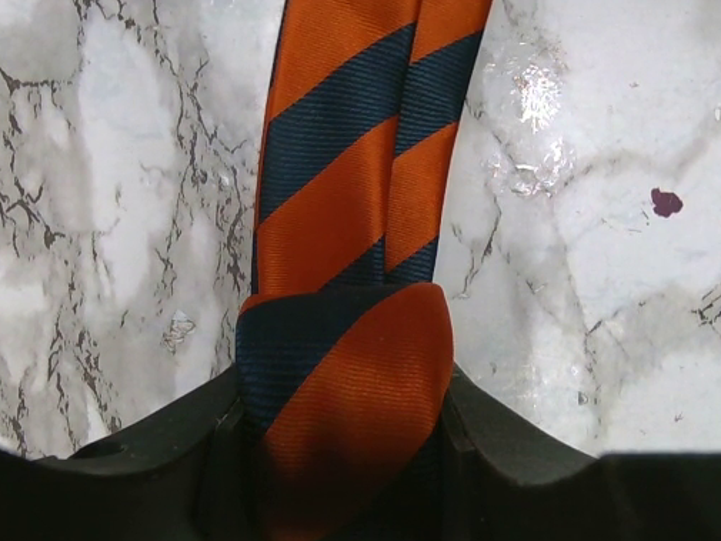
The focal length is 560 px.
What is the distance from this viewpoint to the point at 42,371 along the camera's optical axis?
0.509ft

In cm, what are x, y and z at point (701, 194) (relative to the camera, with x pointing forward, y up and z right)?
(15.6, 2.2, 9.8)

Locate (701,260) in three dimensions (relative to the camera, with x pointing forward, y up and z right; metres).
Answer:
(0.157, 0.003, 0.098)

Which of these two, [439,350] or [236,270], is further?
[236,270]

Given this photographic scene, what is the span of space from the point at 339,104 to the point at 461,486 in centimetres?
10.3

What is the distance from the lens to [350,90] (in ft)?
0.473

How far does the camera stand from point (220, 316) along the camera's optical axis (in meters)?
0.155

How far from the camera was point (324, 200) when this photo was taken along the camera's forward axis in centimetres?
14.5

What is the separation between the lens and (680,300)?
157mm

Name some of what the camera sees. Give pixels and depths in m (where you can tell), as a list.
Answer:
- small coil (346, 421): 0.098 m
- striped tie (360, 122)

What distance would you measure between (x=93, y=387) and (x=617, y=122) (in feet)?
0.537

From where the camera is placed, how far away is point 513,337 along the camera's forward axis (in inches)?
6.18

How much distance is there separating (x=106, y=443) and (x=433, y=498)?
2.23 inches

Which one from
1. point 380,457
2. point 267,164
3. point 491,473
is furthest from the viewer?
point 267,164

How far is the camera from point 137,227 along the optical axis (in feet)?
0.505

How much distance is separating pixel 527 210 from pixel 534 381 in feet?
0.160

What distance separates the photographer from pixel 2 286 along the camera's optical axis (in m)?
0.154
